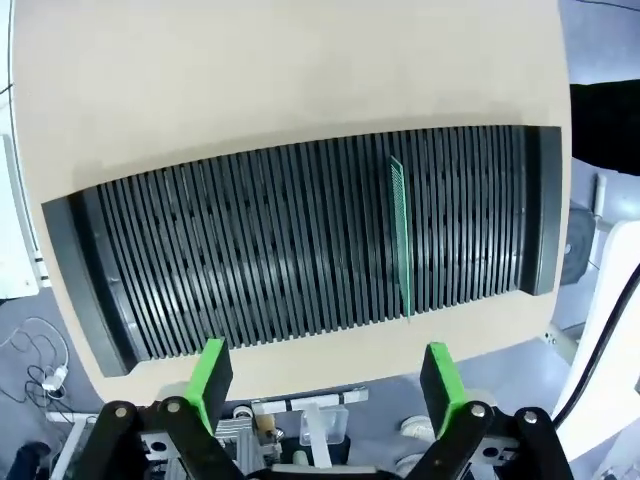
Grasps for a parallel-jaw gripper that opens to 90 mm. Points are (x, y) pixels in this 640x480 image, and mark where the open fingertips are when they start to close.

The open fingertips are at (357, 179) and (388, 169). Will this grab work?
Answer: No

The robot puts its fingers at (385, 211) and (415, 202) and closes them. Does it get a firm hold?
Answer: Yes

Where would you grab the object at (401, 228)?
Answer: [[385, 244], [419, 237]]

